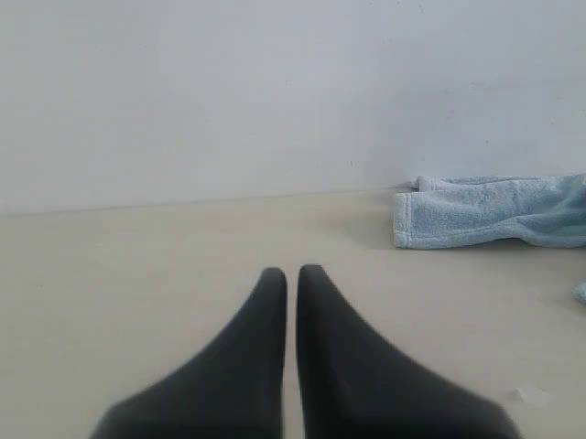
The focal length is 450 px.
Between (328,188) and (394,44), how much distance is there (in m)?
0.226

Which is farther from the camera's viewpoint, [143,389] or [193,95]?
[193,95]

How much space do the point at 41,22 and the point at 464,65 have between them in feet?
1.804

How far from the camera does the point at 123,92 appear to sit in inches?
23.71

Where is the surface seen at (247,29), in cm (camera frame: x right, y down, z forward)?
(-5.6, -21.7, 58.0)

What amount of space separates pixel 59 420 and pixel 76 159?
0.393 metres

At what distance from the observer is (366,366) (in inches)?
2.74

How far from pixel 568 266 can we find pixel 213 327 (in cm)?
38.2

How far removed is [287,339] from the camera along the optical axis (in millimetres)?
104

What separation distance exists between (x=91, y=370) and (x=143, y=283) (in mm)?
124

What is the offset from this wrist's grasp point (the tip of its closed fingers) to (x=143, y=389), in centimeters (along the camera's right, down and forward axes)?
(-12.0, 12.0, 24.3)

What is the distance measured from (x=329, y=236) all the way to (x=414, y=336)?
19.7 centimetres

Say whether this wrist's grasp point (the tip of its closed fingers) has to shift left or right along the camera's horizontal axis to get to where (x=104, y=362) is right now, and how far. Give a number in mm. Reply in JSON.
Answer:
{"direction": "left", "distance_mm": 162}

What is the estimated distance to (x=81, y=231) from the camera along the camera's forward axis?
61.0 cm

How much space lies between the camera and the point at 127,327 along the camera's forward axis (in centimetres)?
43.0

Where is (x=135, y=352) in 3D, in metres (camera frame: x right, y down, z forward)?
(-0.138, 0.135, 0.400)

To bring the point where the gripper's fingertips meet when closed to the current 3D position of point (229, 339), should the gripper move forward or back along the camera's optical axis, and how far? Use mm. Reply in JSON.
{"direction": "back", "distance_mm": 40}

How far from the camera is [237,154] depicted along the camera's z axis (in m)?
0.656

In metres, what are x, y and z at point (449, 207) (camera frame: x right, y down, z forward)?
(0.200, 0.010, 0.574)

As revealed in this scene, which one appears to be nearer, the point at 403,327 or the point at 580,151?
the point at 403,327

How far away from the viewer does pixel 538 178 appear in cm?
66.3

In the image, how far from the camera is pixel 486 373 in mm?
364

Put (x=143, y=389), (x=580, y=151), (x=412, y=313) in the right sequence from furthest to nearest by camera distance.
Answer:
(x=580, y=151) → (x=412, y=313) → (x=143, y=389)

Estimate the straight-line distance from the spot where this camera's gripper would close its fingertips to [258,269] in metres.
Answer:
0.397

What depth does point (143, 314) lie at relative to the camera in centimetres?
44.8

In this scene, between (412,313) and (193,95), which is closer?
(412,313)

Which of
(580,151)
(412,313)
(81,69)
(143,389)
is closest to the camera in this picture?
(143,389)
